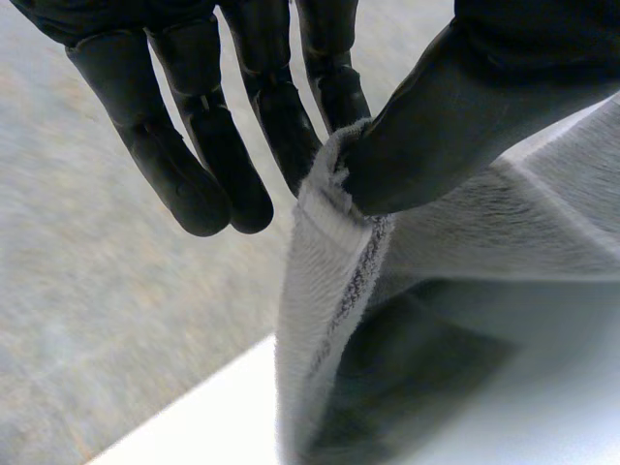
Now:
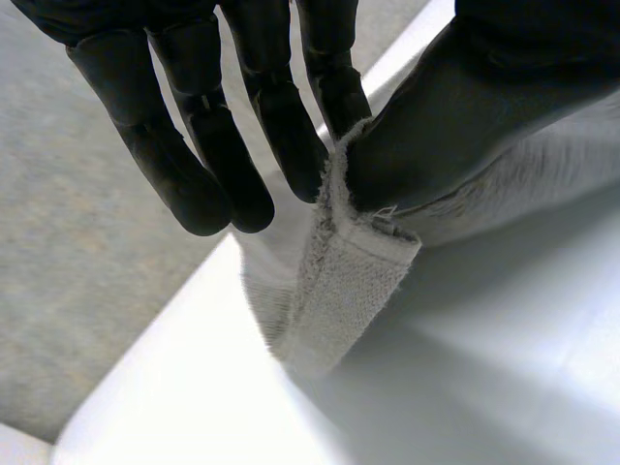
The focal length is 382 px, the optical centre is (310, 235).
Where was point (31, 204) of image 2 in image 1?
[104, 244]
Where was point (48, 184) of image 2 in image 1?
[127, 227]
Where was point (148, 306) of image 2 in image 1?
[180, 381]
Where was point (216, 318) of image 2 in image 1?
[253, 441]
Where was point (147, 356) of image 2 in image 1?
[161, 447]
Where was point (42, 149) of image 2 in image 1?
[134, 192]
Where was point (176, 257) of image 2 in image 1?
[226, 335]
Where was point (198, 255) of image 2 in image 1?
[249, 339]
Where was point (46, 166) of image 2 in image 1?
[132, 209]
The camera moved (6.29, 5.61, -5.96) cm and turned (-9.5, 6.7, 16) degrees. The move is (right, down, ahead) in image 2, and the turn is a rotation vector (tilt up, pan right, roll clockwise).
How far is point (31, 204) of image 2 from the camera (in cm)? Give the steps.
Match in image 1: (104, 244)
Lens distortion: small
With the camera's turn undone = (104, 244) rotated by (9.5, -6.7, -16) degrees = (46, 247)
Shift in y = 247 - 204 = 43 px
Pixels from centre = 247 - 235 = 12 px
Depth = (focal length × move down - pixels from centre × move ahead) / shift = (382 × 5.61 - 12 × (-5.96)) / 43 = (2143.02 - (-71.52)) / 43 = 2214.54 / 43 = 51.5 cm
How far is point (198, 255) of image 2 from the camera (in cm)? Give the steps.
Match in image 1: (249, 339)
Lens distortion: small
With the camera's turn undone = (249, 339) rotated by (9.5, -6.7, -16) degrees = (228, 294)
Shift in y = 294 - 255 = 39 px
Pixels from centre = 294 - 235 = 59 px
Depth = (focal length × move down - pixels from centre × move ahead) / shift = (382 × 5.61 - 59 × (-5.96)) / 39 = (2143.02 - (-351.64)) / 39 = 2494.66 / 39 = 64.0 cm
